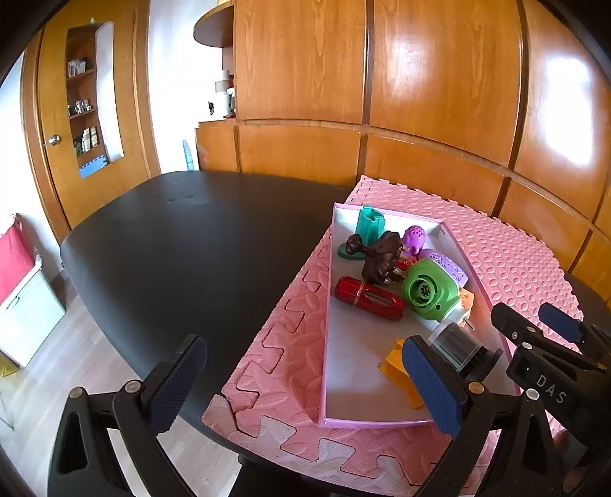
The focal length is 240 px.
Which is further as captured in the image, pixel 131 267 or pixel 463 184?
pixel 463 184

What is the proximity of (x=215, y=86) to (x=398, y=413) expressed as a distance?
130.4 cm

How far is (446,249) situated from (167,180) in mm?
806

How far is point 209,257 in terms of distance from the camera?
1.089ft

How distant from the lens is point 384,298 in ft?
0.692

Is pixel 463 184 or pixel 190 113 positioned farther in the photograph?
pixel 190 113

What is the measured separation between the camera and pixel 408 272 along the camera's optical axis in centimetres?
22.5

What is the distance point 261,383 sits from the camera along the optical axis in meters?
0.172

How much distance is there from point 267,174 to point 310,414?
0.656 meters

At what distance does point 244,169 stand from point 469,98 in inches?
26.40

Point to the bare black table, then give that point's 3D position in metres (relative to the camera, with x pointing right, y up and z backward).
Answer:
(191,249), at (-0.183, 0.029, -0.353)

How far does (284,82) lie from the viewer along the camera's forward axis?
0.467 metres

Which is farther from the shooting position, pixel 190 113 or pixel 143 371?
pixel 190 113

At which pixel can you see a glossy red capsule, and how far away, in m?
(369,298), 0.213 m

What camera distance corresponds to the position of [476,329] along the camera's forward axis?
20.7 cm

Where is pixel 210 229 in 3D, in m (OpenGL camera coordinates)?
(-0.167, 0.067, -0.397)

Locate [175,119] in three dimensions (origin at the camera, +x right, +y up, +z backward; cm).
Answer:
(-89.8, 102.9, -121.9)

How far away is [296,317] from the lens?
0.225 m

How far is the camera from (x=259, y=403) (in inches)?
6.24
